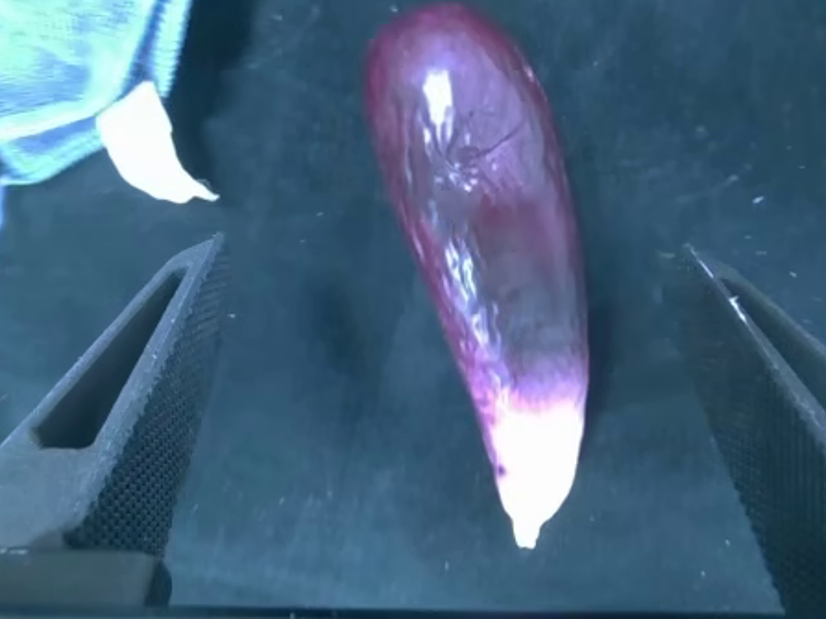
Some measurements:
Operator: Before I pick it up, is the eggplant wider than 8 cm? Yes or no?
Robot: no
